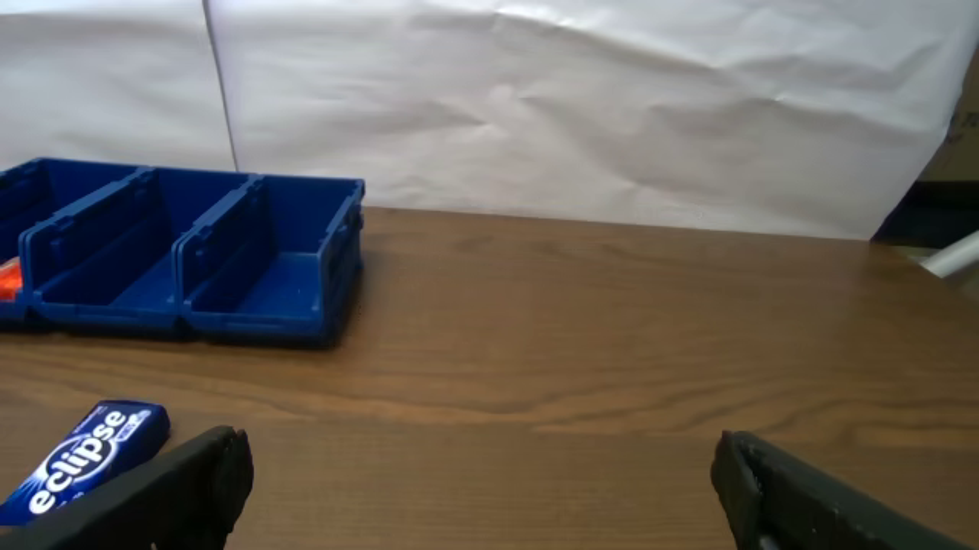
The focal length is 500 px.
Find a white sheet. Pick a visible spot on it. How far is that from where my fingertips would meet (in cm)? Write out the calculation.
Where the fingertips would meet: at (488, 433), depth: about 9.9 cm
White sheet: at (742, 115), depth: about 56.2 cm
Ahead = object depth - fingertip depth = 56.2 - 9.9 = 46.3 cm
Right of the fingertips: about 28.8 cm
Down from the fingertips: about -21.6 cm
Distance = sqrt(ahead^2 + right^2 + down^2) = sqrt(46.3^2 + 28.8^2 + (-21.6)^2) = 58.6 cm
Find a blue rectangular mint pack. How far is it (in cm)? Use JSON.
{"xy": [120, 434], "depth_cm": 26.8}
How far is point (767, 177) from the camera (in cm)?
60.2
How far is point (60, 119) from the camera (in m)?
0.561
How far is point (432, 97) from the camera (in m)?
0.545
